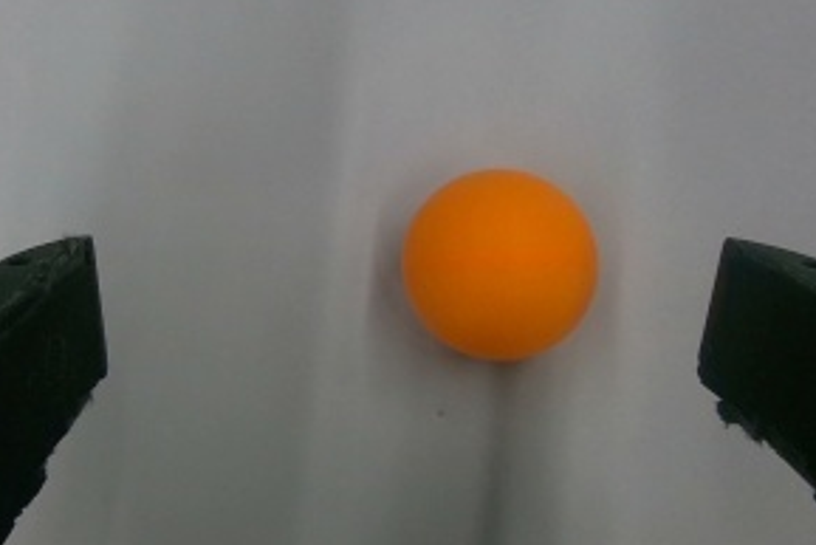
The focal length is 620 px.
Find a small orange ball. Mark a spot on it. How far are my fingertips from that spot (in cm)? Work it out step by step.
Where the fingertips would meet: at (399, 258), depth: about 11.4 cm
Small orange ball: at (501, 264), depth: about 11.7 cm
Forward = object depth - fingertip depth = 11.7 - 11.4 = 0.3 cm
Right of the fingertips: about 2.0 cm
Down from the fingertips: about 0.1 cm
Distance = sqrt(forward^2 + right^2 + down^2) = sqrt(0.3^2 + 2.0^2 + 0.1^2) = 2.0 cm
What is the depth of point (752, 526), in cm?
13.4
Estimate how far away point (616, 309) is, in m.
0.145
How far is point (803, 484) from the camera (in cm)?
13.3
